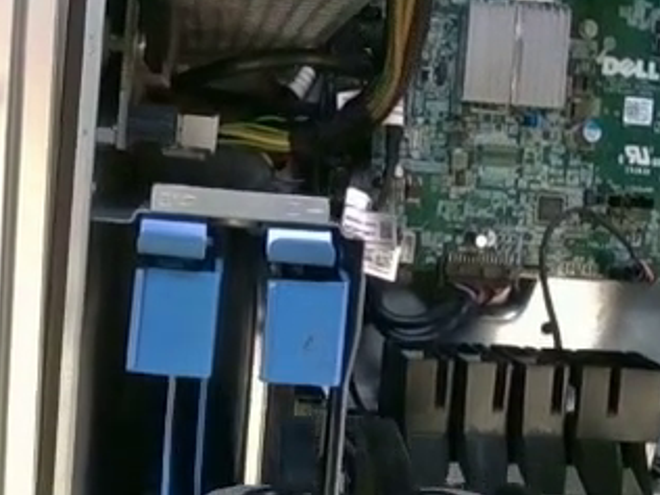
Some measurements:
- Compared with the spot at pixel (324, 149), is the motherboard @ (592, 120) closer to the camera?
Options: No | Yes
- No
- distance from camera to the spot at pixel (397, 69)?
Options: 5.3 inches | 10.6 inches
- 10.6 inches
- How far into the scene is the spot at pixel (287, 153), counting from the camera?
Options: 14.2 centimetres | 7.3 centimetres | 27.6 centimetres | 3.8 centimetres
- 27.6 centimetres
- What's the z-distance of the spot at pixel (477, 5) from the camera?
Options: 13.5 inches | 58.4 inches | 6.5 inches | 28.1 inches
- 13.5 inches
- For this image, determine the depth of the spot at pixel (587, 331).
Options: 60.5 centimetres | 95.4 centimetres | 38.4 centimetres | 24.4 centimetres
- 38.4 centimetres
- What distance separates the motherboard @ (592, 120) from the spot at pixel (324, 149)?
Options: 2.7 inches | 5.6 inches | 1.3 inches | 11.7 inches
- 5.6 inches
